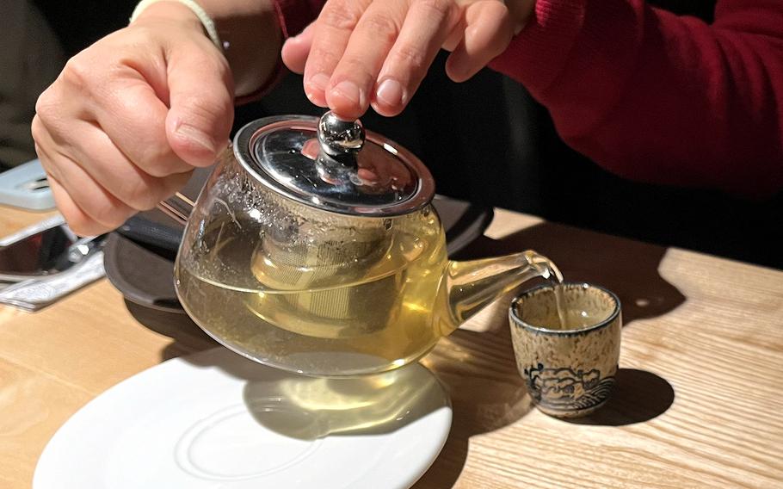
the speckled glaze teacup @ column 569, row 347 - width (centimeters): 5
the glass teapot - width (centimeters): 12
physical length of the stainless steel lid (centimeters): 9
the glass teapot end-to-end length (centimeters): 17
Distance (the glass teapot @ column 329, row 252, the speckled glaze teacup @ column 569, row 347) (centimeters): 12
